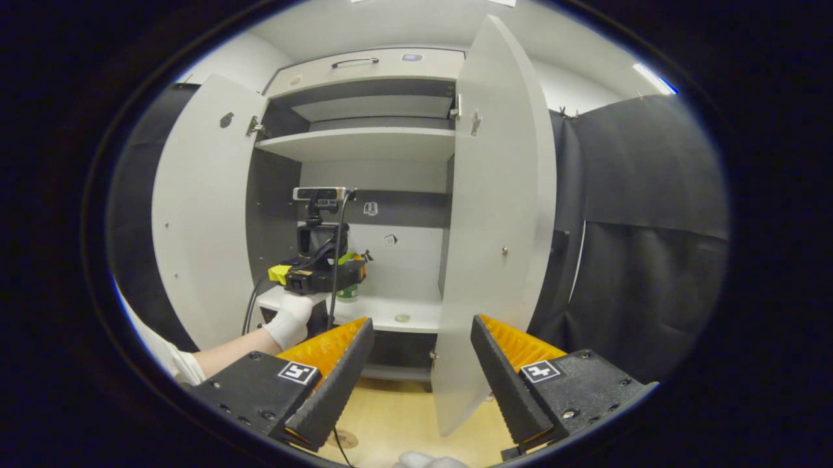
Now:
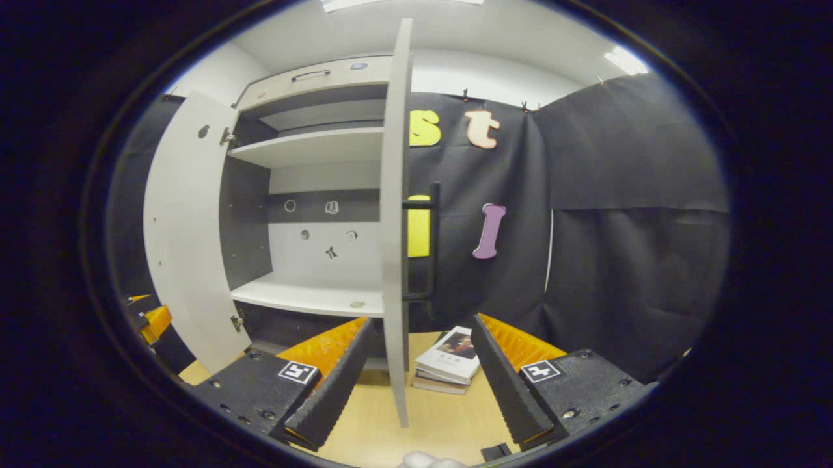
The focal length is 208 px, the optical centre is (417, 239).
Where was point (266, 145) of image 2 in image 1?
[304, 138]
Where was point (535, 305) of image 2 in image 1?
[558, 314]
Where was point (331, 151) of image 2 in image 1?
[377, 149]
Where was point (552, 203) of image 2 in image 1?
[585, 214]
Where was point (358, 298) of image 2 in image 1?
[403, 310]
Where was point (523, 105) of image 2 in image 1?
[561, 110]
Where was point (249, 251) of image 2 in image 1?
[277, 252]
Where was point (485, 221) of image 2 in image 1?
hidden
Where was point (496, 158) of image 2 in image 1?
hidden
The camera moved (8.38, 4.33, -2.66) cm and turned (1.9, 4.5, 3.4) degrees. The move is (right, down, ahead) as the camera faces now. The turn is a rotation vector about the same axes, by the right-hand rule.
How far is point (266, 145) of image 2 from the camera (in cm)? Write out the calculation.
In image 1: (304, 138)
Lens distortion: too large to triangulate
Depth by eye ≈ 35.5 cm
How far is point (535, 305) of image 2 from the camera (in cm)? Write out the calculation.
In image 1: (558, 314)
Lens distortion: too large to triangulate
Depth by eye ≈ 97.6 cm
